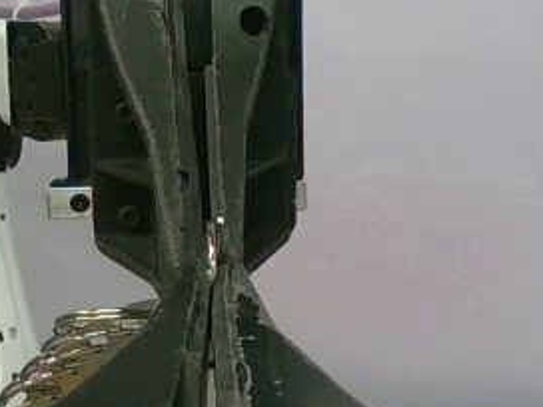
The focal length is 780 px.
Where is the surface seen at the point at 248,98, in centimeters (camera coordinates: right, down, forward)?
(-0.6, -2.6, 19.1)

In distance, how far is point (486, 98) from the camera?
81.7cm

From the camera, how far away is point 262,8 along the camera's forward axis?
0.20 meters

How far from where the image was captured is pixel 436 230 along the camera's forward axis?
0.86m

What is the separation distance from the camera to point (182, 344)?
0.10 meters

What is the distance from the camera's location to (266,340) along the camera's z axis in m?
0.10

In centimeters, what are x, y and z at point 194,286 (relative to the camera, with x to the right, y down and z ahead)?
(-1.3, 1.3, 12.7)

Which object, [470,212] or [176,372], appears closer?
[176,372]

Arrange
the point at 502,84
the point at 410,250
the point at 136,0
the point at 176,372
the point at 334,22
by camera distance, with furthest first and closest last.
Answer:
the point at 410,250, the point at 502,84, the point at 334,22, the point at 136,0, the point at 176,372

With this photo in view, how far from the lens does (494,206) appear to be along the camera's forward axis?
0.86m

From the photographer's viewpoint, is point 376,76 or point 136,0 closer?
point 136,0

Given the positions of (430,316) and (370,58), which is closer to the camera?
(370,58)

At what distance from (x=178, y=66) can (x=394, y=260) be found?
0.70 metres

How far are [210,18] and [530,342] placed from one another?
0.82 metres

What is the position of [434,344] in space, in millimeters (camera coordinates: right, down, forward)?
(186, 162, 918)

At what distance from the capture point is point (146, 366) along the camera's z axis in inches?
3.68

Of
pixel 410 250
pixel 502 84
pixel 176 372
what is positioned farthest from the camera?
pixel 410 250

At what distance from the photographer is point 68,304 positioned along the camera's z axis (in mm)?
834

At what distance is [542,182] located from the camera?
862 mm

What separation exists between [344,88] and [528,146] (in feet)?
0.70

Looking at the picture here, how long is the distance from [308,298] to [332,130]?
0.19m

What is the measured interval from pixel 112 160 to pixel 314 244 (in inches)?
25.63

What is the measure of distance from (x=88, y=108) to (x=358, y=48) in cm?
58.9
